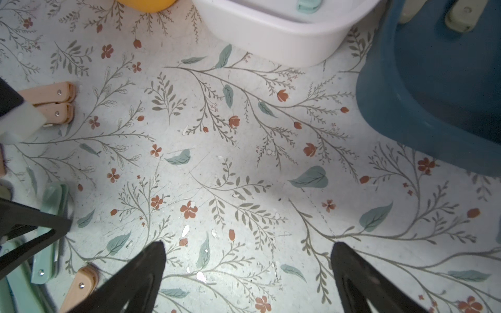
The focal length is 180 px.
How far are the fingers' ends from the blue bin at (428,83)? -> 20.1 cm
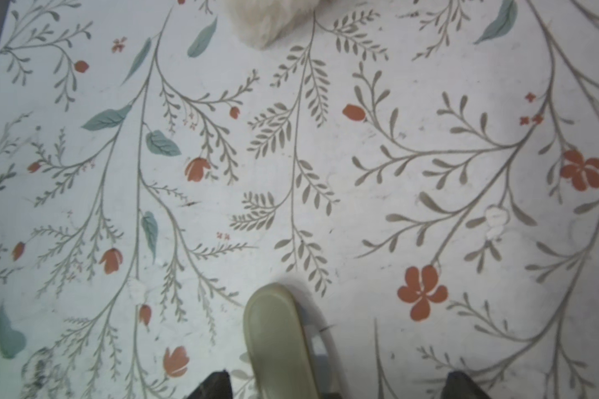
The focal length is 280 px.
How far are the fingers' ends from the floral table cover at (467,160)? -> 9.7 cm
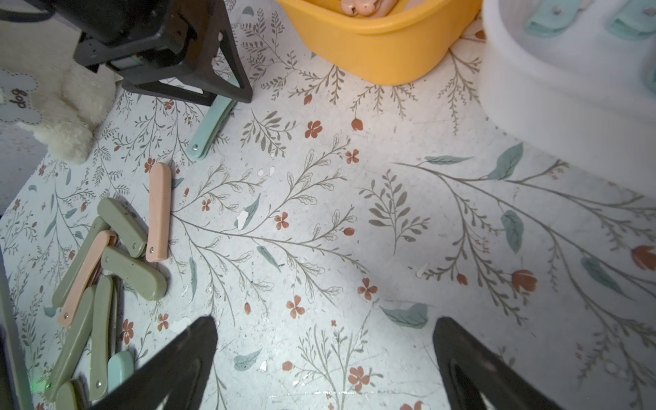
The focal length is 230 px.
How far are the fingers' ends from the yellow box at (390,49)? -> 15.3 cm
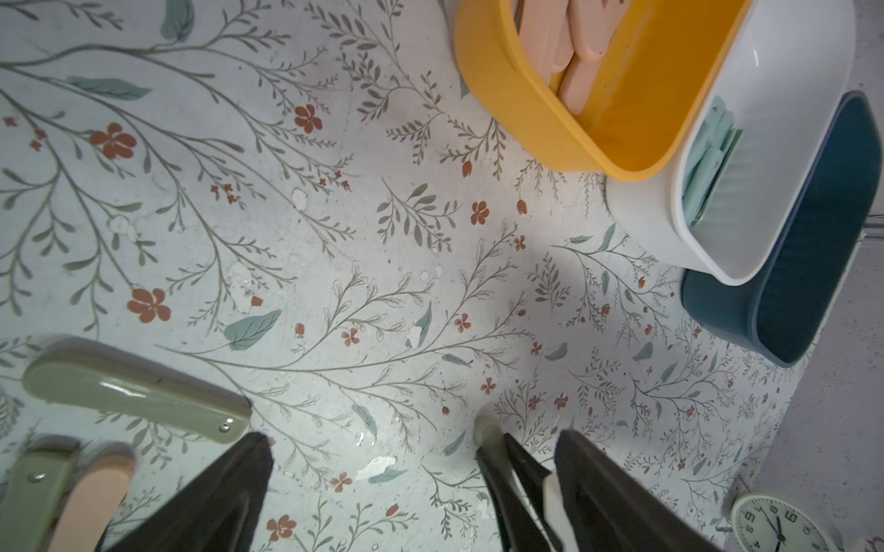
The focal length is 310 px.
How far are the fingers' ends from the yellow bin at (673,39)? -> 30.9 cm
